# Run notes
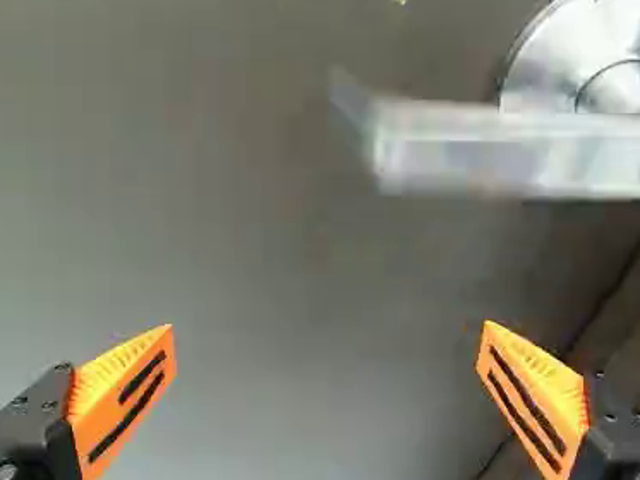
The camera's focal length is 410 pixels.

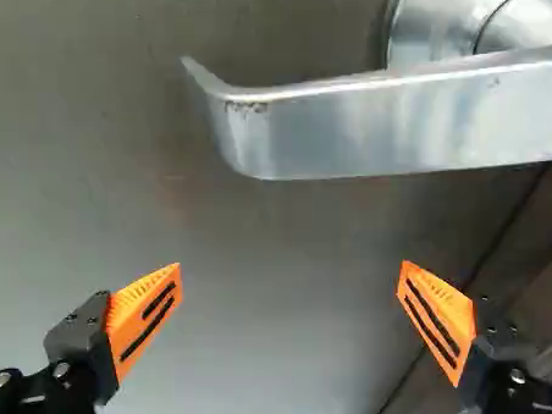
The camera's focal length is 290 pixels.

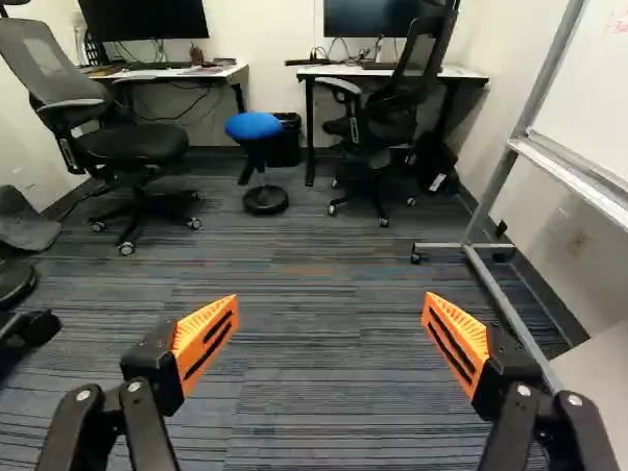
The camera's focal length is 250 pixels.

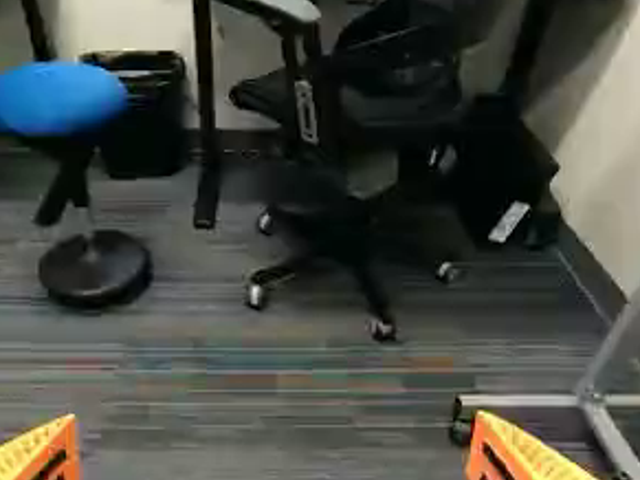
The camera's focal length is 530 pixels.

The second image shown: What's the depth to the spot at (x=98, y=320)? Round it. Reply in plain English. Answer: I'd say 5 inches.
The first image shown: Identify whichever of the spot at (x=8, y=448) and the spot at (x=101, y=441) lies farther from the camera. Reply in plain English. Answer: I think the spot at (x=101, y=441).
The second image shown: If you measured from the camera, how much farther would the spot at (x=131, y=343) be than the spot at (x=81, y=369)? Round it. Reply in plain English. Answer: 1 inch behind.
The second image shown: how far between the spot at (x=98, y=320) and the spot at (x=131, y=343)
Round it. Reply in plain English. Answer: ~1 inch
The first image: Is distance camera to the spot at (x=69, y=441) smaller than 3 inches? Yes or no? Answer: no
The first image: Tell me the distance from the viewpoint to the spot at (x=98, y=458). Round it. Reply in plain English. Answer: It's 5 inches away.
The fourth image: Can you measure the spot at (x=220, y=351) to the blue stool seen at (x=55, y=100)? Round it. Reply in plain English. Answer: About 27 inches.
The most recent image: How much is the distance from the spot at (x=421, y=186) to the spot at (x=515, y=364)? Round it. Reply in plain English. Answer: approx 37 inches
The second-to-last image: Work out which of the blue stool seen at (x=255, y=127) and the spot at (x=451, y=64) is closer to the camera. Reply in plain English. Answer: The blue stool seen at (x=255, y=127), I think.
